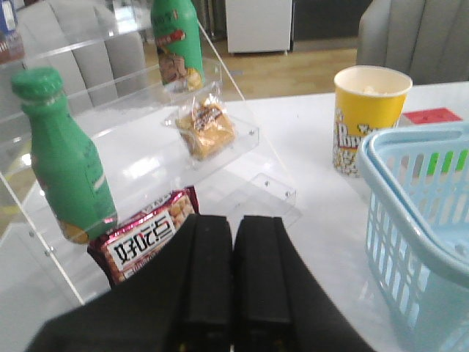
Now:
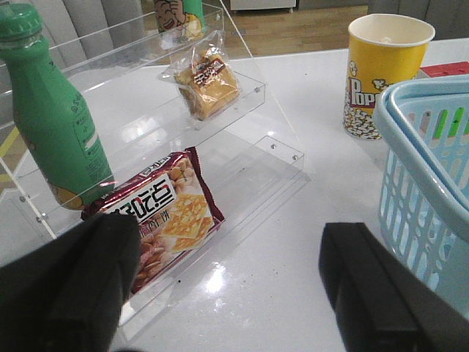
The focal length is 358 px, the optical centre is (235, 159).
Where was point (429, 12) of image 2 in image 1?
[413, 60]
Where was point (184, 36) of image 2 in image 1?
[185, 86]
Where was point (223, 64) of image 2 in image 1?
[220, 112]
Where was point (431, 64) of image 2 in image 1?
[414, 109]
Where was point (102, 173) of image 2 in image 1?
[108, 210]
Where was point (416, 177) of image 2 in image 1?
[394, 217]
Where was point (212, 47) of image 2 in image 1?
[211, 96]
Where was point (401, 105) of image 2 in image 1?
[381, 151]
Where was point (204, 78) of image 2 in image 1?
[202, 124]
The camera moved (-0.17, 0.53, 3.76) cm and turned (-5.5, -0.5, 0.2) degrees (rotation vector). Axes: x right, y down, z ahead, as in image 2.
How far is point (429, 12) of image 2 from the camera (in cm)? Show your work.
Same point in image 1: (413, 60)
Lens distortion: small
Without the rotation = (413, 60) rotated by (5.5, 0.5, -0.2) degrees = (422, 21)
Parallax in y = 21 − 12 = 9 px, too small to triangulate
Estimated depth ≈ 152.7 cm
